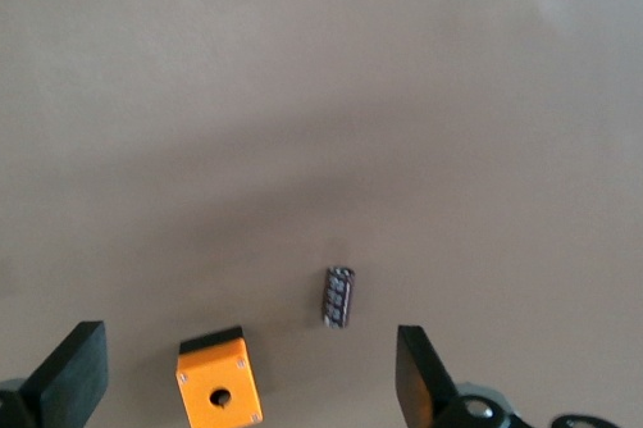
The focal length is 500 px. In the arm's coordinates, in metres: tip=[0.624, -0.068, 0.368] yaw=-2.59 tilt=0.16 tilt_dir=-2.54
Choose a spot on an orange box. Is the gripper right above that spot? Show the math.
Orange box: pixel (215, 378)
Where the gripper would land: (220, 176)
Offset right in the image ≈ -0.012 m
Offset up in the image ≈ -0.197 m
Image right, in the arm's axes = (cos(yaw), sin(yaw)) = (cos(-2.59), sin(-2.59)) = (-0.852, -0.524)
Image up, in the arm's axes = (-sin(yaw), cos(yaw)) = (0.524, -0.852)
Move = offset right · image right + offset up · image up = -0.012 · (-0.852, -0.524) + (-0.197) · (0.524, -0.852) = (-0.093, 0.174) m
Target = tip + move = (0.624, -0.068) + (-0.093, 0.174) = (0.531, 0.106) m
Distance to move = √((-0.093)² + 0.174²) = 0.197 m
Lined up (within 0.02 m)? 0.197 ≥ 0.02, so no
